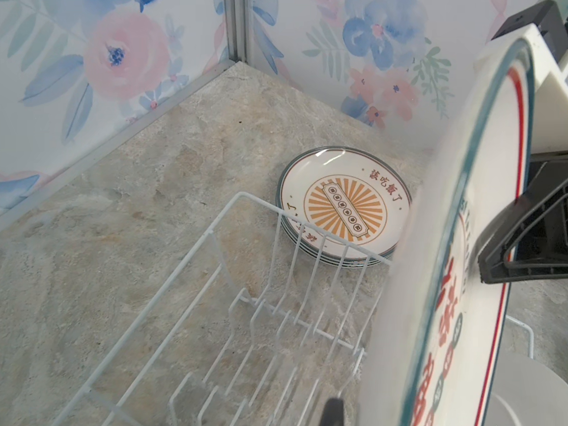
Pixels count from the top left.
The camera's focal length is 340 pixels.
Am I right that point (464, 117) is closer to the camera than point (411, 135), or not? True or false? True
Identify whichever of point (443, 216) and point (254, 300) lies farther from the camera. Point (254, 300)
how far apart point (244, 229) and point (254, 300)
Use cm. 10.0 centimetres
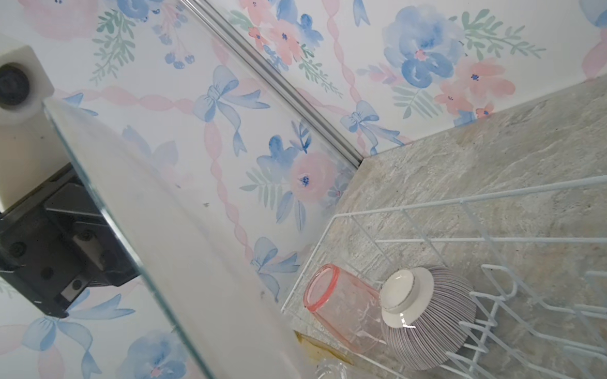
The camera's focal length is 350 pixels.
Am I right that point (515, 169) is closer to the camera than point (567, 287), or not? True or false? False
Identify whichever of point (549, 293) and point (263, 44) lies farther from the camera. Point (263, 44)
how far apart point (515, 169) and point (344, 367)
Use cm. 33.5 centimetres
